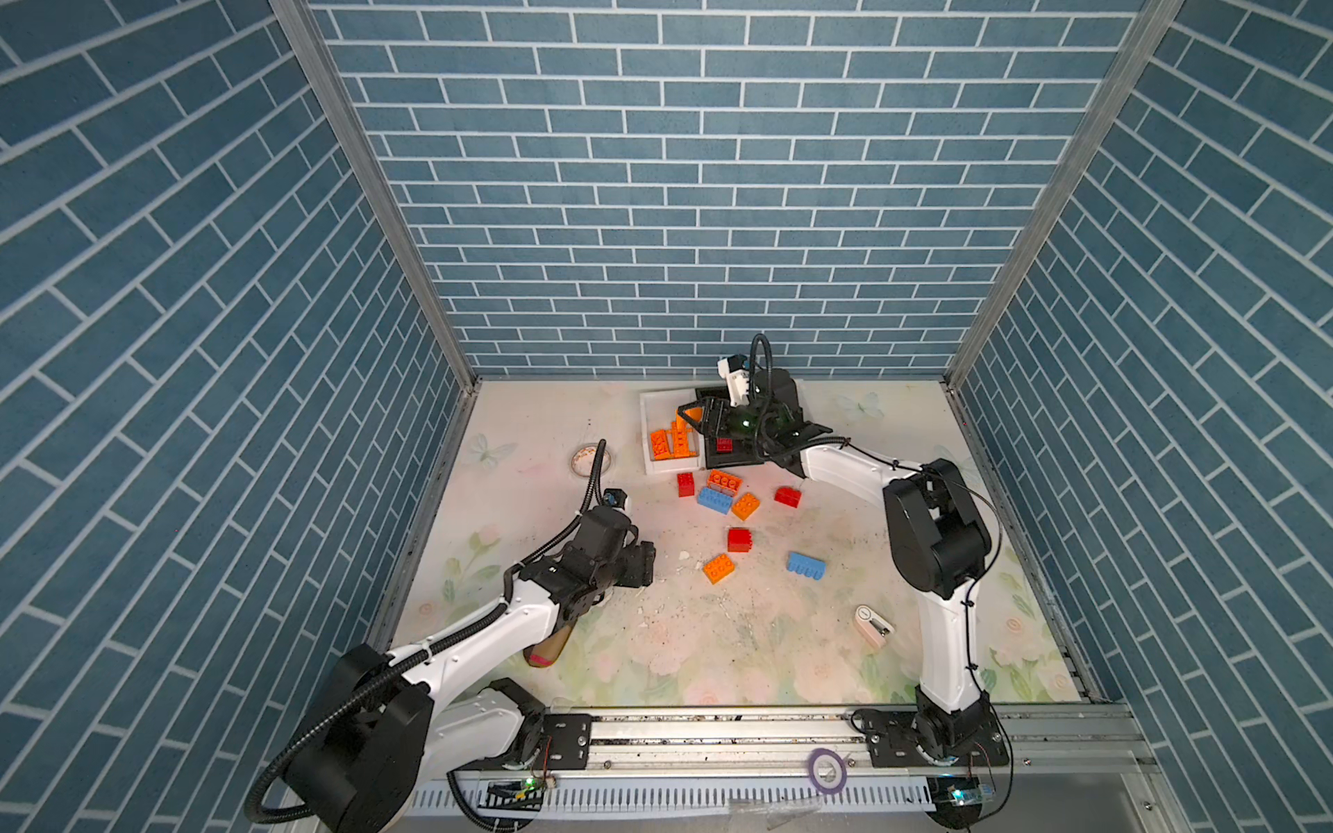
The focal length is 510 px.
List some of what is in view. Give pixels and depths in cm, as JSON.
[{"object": "purple tape ring", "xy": [827, 772], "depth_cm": 73.0}, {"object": "white pink small device", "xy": [872, 625], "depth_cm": 84.8}, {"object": "red curved lego", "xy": [782, 495], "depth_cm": 100.5}, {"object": "small orange lego square", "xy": [746, 505], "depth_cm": 99.3}]
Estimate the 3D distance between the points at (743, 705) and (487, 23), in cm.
107.5
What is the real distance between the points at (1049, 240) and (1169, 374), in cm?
36.6
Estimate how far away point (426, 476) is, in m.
1.098
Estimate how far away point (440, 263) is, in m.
1.028
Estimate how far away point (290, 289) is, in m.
0.716
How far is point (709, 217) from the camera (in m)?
0.955
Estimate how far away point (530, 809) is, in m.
0.728
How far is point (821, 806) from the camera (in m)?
0.708
